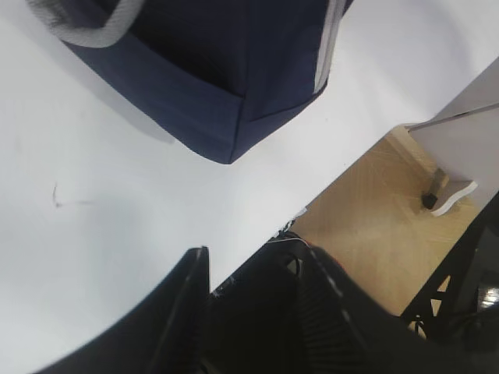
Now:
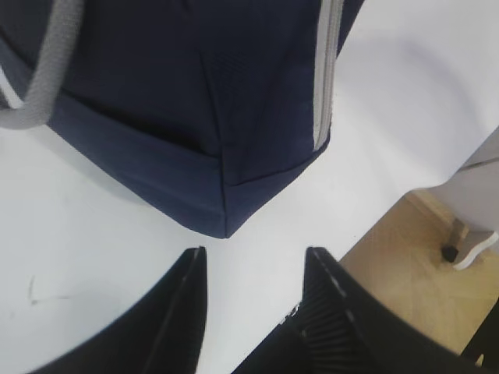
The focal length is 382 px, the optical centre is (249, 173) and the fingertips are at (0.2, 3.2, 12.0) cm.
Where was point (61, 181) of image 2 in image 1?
[74, 99]
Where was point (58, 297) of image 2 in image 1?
[78, 202]
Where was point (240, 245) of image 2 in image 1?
[238, 171]
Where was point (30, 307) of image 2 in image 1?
[55, 209]
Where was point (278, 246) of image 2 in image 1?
[273, 174]
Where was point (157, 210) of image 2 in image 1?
[168, 135]
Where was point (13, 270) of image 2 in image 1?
[37, 176]
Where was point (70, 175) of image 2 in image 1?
[82, 94]
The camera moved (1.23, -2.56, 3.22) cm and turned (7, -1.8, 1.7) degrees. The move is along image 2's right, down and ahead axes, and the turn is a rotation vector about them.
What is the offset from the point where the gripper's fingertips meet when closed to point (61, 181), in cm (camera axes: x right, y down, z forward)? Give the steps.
Same point in image 1: (74, 99)
Lens distortion: small
With the camera's turn undone = (74, 99) rotated by (-7, 1.8, -1.7) degrees = (89, 152)
Disparity in y = 152 - 181 = -29 px
Pixels from centre = 152 - 173 = -21 px
Depth = (focal length · move down - pixels from centre · move ahead) / disparity = (382 · (-2.56) - (-21) · 3.22) / (-29) = (-977.92 - (-67.62)) / (-29) = -910.3 / (-29) = 31.4 cm
Right of the camera ≈ -15.3 cm
Down from the camera ≈ 0.7 cm
From the fingertips = (right, down, depth) - fingertips = (-15.3, 0.7, 31.4) - (0.2, 3.2, 12.0) = (-15.5, -2.5, 19.4) cm
Would closing now pinch that exact spot? no
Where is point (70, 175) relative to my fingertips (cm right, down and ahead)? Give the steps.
Same point in image 1: (82, 94)
Lens distortion: small
With the camera's turn undone = (82, 94) rotated by (-7, 1.8, -1.7) degrees = (97, 147)
Disparity in y = 147 - 175 = -28 px
Pixels from centre = 147 - 173 = -26 px
Depth = (focal length · move down - pixels from centre · move ahead) / disparity = (382 · (-2.56) - (-26) · 3.22) / (-28) = (-977.92 - (-83.72)) / (-28) = -894.2 / (-28) = 31.9 cm
Right of the camera ≈ -14.8 cm
Down from the camera ≈ 0.2 cm
From the fingertips = (right, down, depth) - fingertips = (-14.8, 0.2, 31.9) - (0.2, 3.2, 12.0) = (-15.0, -3.0, 19.9) cm
Would closing now pinch that exact spot? no
